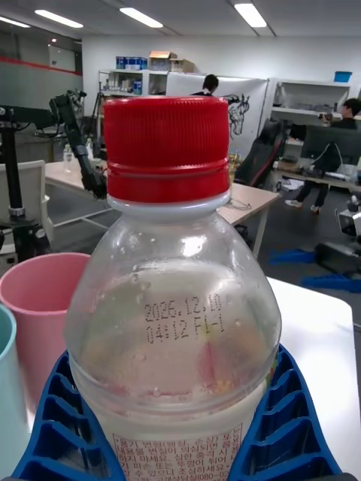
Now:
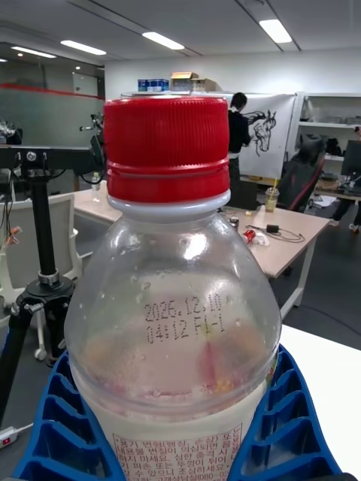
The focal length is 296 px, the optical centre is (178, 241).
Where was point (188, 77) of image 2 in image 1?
[166, 56]
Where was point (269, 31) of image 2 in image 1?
[245, 16]
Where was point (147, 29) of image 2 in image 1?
[125, 5]
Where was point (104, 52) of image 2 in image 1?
[81, 25]
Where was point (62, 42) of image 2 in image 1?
[36, 11]
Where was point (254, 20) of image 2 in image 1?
[230, 3]
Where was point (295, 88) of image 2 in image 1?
[269, 73]
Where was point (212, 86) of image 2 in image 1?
[190, 67]
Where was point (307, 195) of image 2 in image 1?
[265, 174]
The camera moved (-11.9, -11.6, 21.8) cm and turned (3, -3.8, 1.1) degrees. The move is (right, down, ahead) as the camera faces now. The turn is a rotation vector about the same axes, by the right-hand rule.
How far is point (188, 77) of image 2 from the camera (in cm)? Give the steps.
Same point in image 1: (166, 56)
Lens distortion: small
Without the rotation = (166, 56) rotated by (-3, 3.8, -1.1) degrees = (182, 77)
Shift in x = 182 - 188 = -6 px, too small to triangulate
Depth by eye ≈ 642.9 cm
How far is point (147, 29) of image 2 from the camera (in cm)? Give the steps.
Same point in image 1: (125, 5)
Lens distortion: too large to triangulate
Depth by eye ≈ 521.8 cm
